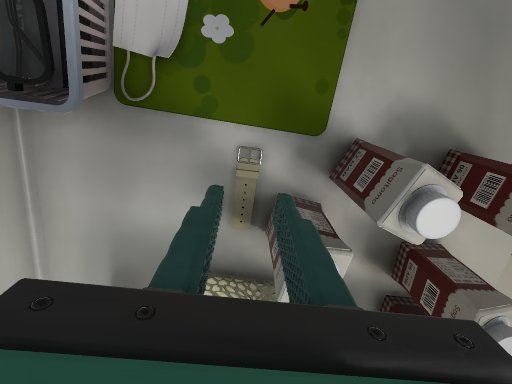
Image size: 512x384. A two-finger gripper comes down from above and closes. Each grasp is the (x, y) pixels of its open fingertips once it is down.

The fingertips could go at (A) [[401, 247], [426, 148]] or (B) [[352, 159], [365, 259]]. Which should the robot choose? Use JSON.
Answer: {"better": "A", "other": "slips"}

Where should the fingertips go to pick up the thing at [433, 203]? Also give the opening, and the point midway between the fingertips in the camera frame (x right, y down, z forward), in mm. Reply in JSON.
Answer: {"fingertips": [[409, 146], [412, 249]], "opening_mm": 87, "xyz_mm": [119, 7, 210]}

